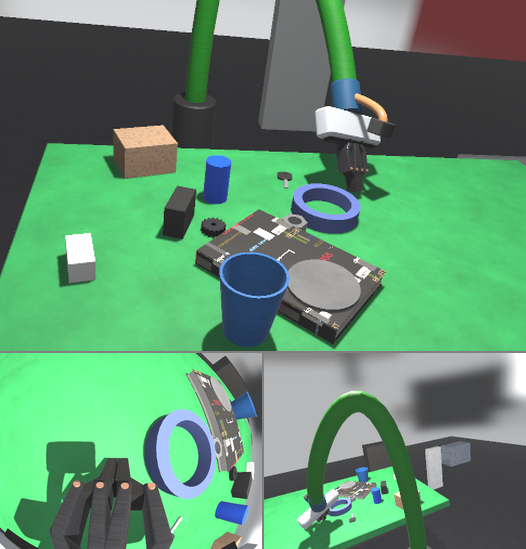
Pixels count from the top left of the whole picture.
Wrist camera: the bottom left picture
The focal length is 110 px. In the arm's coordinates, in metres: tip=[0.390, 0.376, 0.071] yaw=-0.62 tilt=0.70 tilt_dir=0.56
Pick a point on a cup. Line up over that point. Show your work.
Cup: pixel (243, 407)
Where the gripper would land if lowered vertically: (115, 467)
Error right in the picture ≈ 0.301 m
Error up in the picture ≈ 0.133 m
Picture right, in the arm's axes = (cos(yaw), sin(yaw)) = (cos(-0.62), sin(-0.62)) = (0.814, -0.581)
Picture up, in the arm's axes = (-sin(yaw), cos(yaw)) = (0.581, 0.814)
Move = error right × picture right + error up × picture up = 0.301 × (0.814, -0.581) + 0.133 × (0.581, 0.814) = (0.322, -0.067) m
Goal = tip + move = (0.390, 0.376) + (0.322, -0.067) = (0.712, 0.309) m
Distance to move = √(0.322² + (-0.067)²) = 0.329 m
Lined up to begin with (within 0.02 m)? 0.329 ≥ 0.02, so no
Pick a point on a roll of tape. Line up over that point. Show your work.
Roll of tape: pixel (161, 456)
Where the gripper would land if lowered vertically: (115, 467)
Error right in the picture ≈ 0.036 m
Error up in the picture ≈ 0.008 m
Picture right, in the arm's axes = (cos(yaw), sin(yaw)) = (cos(-0.62), sin(-0.62)) = (0.814, -0.581)
Picture up, in the arm's axes = (-sin(yaw), cos(yaw)) = (0.581, 0.814)
Move = error right × picture right + error up × picture up = 0.036 × (0.814, -0.581) + 0.008 × (0.581, 0.814) = (0.034, -0.014) m
Goal = tip + move = (0.390, 0.376) + (0.034, -0.014) = (0.424, 0.362) m
Distance to move = √(0.034² + (-0.014)²) = 0.037 m
Lined up to begin with (within 0.02 m)? 0.037 ≥ 0.02, so no
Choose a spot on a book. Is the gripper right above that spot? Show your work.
Book: pixel (218, 421)
Where the gripper would land if lowered vertically: (115, 467)
Error right in the picture ≈ 0.166 m
Error up in the picture ≈ 0.070 m
Picture right, in the arm's axes = (cos(yaw), sin(yaw)) = (cos(-0.62), sin(-0.62)) = (0.814, -0.581)
Picture up, in the arm's axes = (-sin(yaw), cos(yaw)) = (0.581, 0.814)
Move = error right × picture right + error up × picture up = 0.166 × (0.814, -0.581) + 0.070 × (0.581, 0.814) = (0.176, -0.039) m
Goal = tip + move = (0.390, 0.376) + (0.176, -0.039) = (0.566, 0.337) m
Distance to move = √(0.176² + (-0.039)²) = 0.180 m
Lined up (within 0.02 m)? 0.180 ≥ 0.02, so no
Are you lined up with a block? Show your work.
Block: pixel (250, 468)
Where the gripper would land if lowered vertically: (115, 467)
Error right in the picture ≈ 0.430 m
Error up in the picture ≈ -0.030 m
Picture right, in the arm's axes = (cos(yaw), sin(yaw)) = (cos(-0.62), sin(-0.62)) = (0.814, -0.581)
Picture up, in the arm's axes = (-sin(yaw), cos(yaw)) = (0.581, 0.814)
Move = error right × picture right + error up × picture up = 0.430 × (0.814, -0.581) + (-0.030) × (0.581, 0.814) = (0.333, -0.274) m
Goal = tip + move = (0.390, 0.376) + (0.333, -0.274) = (0.723, 0.102) m
Distance to move = √(0.333² + (-0.274)²) = 0.431 m
Lined up (within 0.02 m)? 0.431 ≥ 0.02, so no
